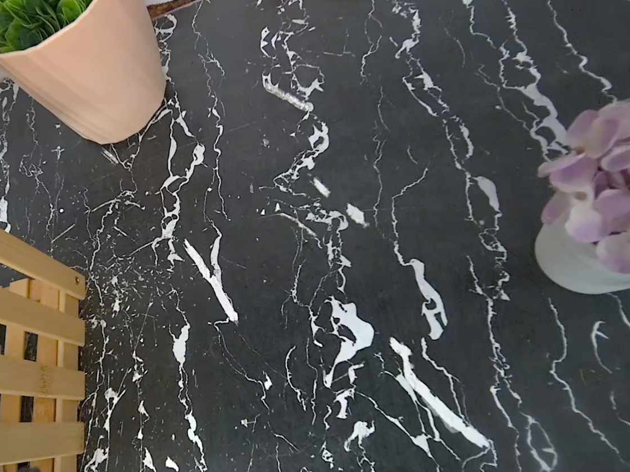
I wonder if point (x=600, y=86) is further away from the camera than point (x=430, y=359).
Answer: Yes.
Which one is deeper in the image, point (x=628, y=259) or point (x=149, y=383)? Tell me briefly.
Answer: When point (x=149, y=383) and point (x=628, y=259) are compared by camera distance, the farther is point (x=149, y=383).
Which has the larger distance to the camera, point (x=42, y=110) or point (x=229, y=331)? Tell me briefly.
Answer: Of the two, point (x=42, y=110) and point (x=229, y=331), the farther is point (x=42, y=110).
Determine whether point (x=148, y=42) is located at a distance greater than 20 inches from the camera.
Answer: No.
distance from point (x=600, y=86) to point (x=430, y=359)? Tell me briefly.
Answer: The segment joining point (x=600, y=86) and point (x=430, y=359) has a length of 8.5 inches.
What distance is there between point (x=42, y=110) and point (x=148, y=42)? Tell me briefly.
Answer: The distance of point (x=42, y=110) from point (x=148, y=42) is about 6.8 inches.
